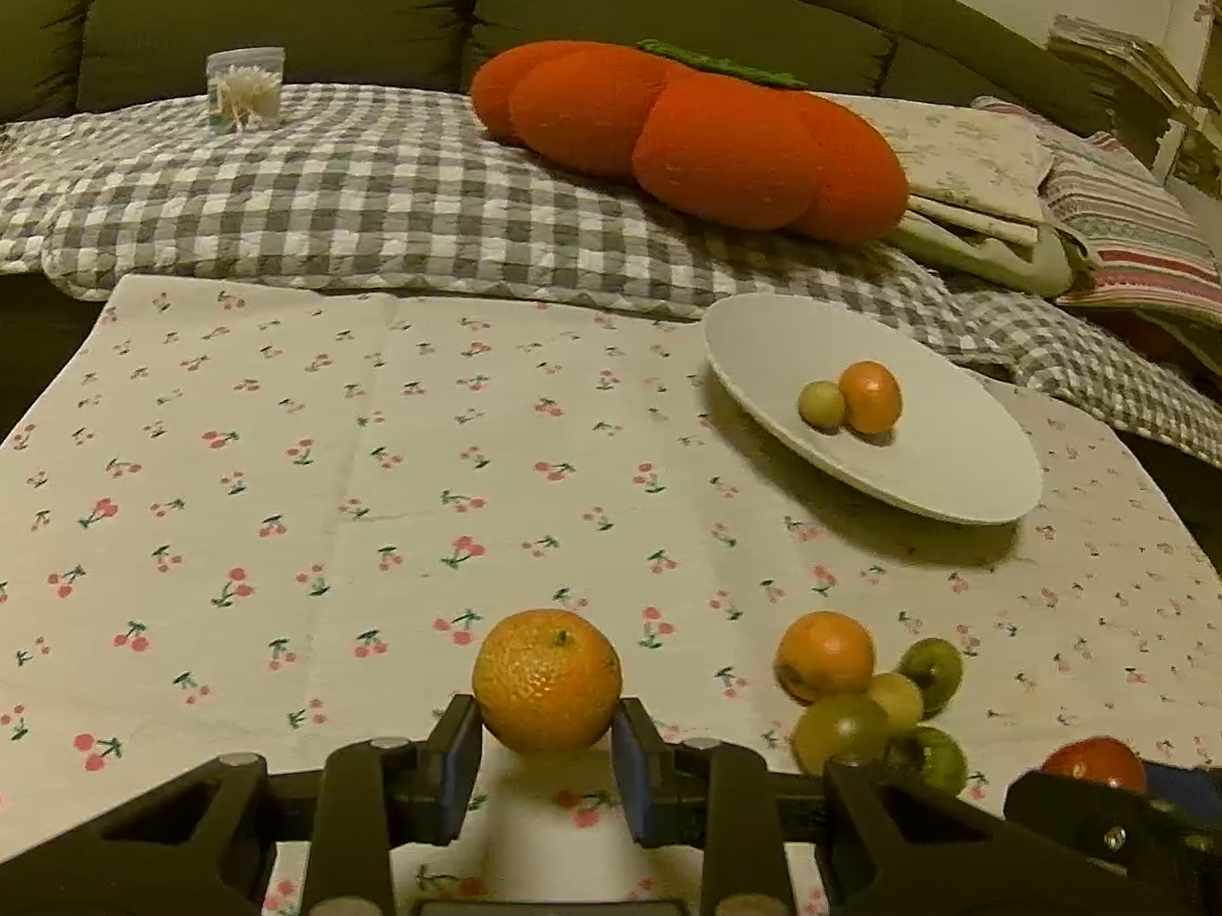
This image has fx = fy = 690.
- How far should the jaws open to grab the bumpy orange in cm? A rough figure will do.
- about 3 centimeters
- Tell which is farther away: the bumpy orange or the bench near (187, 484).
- the bench
